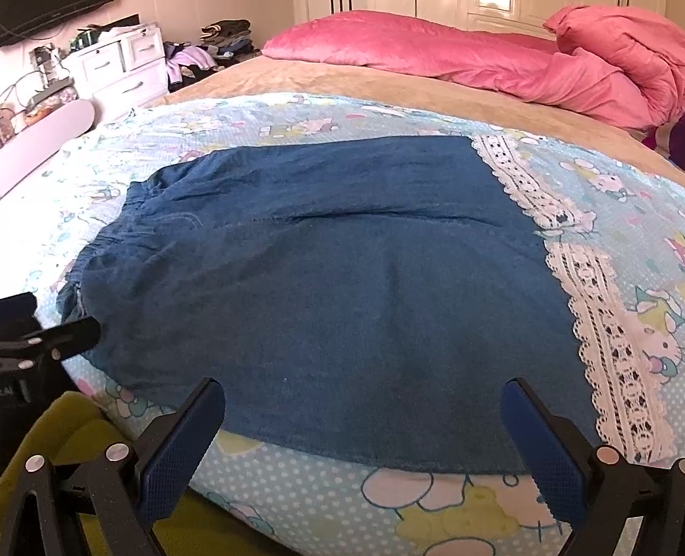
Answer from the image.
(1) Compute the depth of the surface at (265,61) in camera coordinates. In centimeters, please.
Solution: Roughly 115.2 cm.
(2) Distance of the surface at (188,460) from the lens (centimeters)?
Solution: Approximately 7.5 cm.
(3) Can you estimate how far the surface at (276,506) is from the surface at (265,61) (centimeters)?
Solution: That's roughly 144.9 cm.
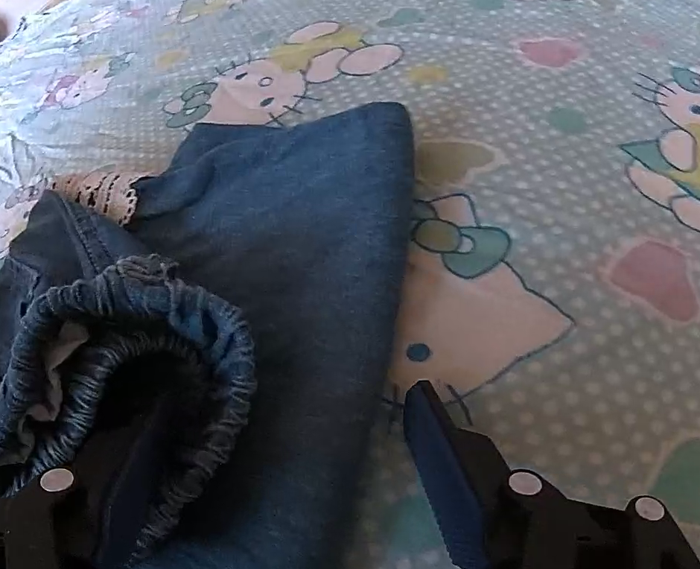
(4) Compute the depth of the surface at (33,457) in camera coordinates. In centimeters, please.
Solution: Roughly 9.0 cm.
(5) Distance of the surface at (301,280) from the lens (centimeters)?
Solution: Approximately 12.9 cm.
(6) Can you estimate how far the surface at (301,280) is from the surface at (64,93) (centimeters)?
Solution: That's roughly 36.0 cm.
